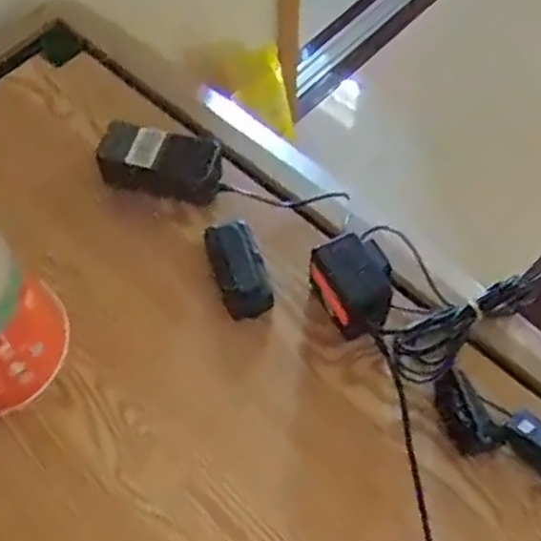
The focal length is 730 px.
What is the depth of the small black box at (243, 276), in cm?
75.4
